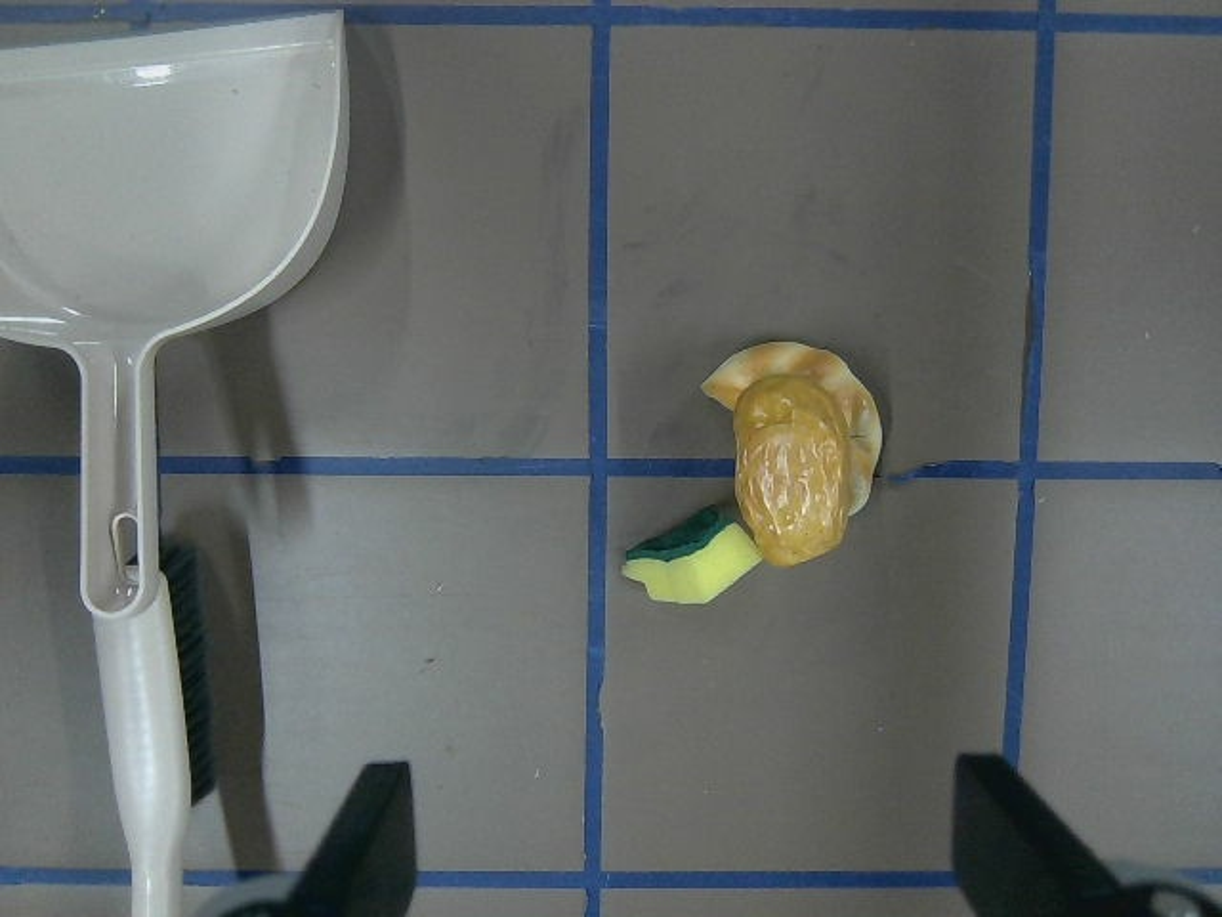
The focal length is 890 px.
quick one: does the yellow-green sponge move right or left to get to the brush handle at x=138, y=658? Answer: left
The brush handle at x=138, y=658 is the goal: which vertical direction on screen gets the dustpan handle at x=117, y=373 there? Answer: down
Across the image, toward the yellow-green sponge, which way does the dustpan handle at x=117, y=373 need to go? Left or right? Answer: right
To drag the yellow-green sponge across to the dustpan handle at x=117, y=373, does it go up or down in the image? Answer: up
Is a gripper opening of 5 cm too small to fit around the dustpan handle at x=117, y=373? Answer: No.
